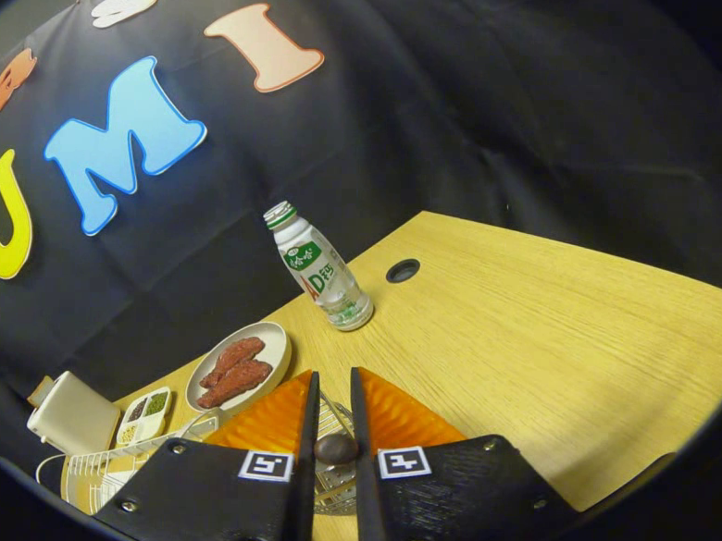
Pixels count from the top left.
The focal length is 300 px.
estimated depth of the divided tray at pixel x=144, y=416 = 0.375 m
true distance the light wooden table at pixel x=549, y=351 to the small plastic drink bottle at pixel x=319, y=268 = 0.244 m
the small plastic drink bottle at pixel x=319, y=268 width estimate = 0.059 m
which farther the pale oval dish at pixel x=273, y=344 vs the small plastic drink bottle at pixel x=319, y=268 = The pale oval dish
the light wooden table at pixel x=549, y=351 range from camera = 0.186 m
